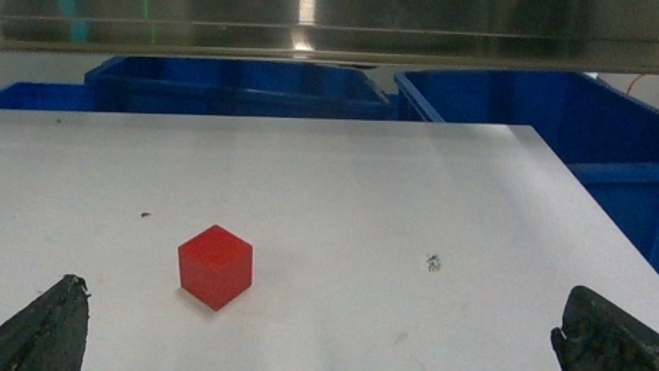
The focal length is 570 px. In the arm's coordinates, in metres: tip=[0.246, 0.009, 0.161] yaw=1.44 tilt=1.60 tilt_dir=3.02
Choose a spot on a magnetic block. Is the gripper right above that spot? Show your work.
Magnetic block: at (216, 266)
Where the gripper would land: below the picture
Error right in the picture ≈ -0.044 m
Error up in the picture ≈ 0.206 m
Picture right, in the arm's axes = (cos(yaw), sin(yaw)) = (cos(1.44), sin(1.44)) = (0.130, 0.991)
Picture up, in the arm's axes = (-sin(yaw), cos(yaw)) = (-0.991, 0.130)
Move = error right · picture right + error up · picture up = -0.044 · (0.130, 0.991) + 0.206 · (-0.991, 0.130) = (-0.210, -0.017) m
Goal = tip + move = (0.246, 0.009) + (-0.210, -0.017) = (0.036, -0.008) m
Length of the move = √((-0.210)² + (-0.017)²) = 0.211 m
Lined up (within 0.02 m)? 0.211 ≥ 0.02, so no
